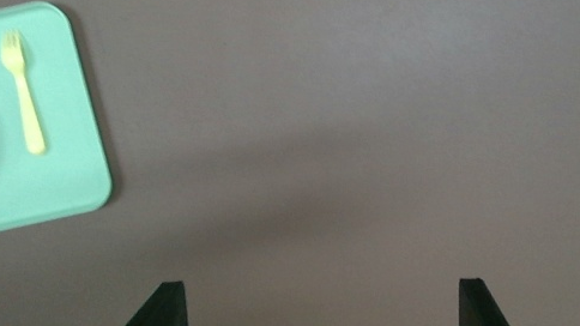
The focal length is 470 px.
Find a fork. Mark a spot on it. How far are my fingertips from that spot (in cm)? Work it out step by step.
Where the fingertips would meet: pixel (323, 287), depth: about 16.4 cm
Fork: pixel (23, 94), depth: about 57.9 cm
Ahead = object depth - fingertip depth = 57.9 - 16.4 = 41.5 cm
Right of the fingertips: about -40.6 cm
Down from the fingertips: about -9.0 cm
Straight-line distance = sqrt(ahead^2 + right^2 + down^2) = sqrt(41.5^2 + (-40.6)^2 + (-9.0)^2) = 58.8 cm
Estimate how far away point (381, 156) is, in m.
0.59
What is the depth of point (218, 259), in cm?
60.1
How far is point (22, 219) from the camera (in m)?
0.59
